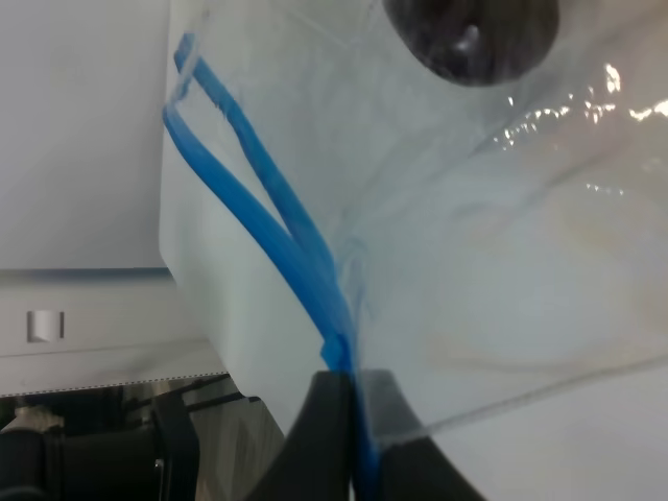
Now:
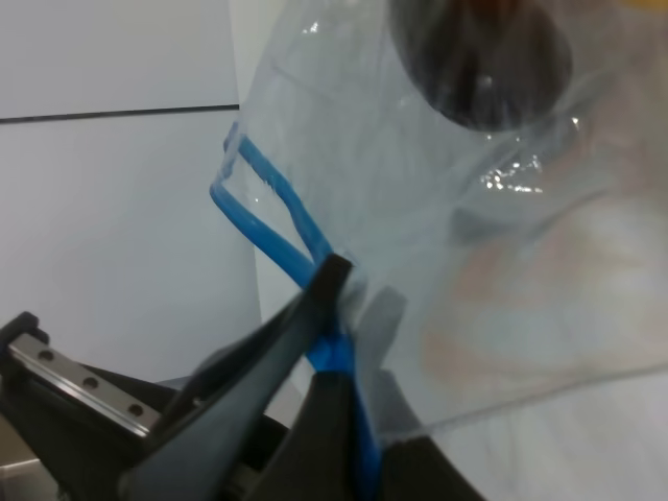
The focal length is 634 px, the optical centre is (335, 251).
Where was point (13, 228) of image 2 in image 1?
out of view
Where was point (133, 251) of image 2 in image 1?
[27, 124]
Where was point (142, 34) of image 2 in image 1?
out of view
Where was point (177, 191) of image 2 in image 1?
[88, 68]
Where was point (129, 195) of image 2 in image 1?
[33, 61]
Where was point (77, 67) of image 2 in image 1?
out of view
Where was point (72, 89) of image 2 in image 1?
out of view
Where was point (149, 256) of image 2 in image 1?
[45, 133]
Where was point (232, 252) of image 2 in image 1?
[138, 147]
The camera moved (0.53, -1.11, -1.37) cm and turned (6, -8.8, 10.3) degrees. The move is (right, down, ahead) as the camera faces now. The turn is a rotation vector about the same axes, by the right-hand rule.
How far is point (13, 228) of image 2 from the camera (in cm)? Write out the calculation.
Match in image 1: out of view, so can't triangulate
Estimated depth ≈ 75.8 cm
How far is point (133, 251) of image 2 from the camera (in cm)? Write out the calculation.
Match in image 1: (27, 124)
Lens distortion: small
Corrected for the turn = (27, 124) rotated by (-6, 8.8, -10.3) degrees = (132, 242)
Shift in y = 242 - 251 = -9 px, too small to triangulate
Estimated depth ≈ 81.5 cm
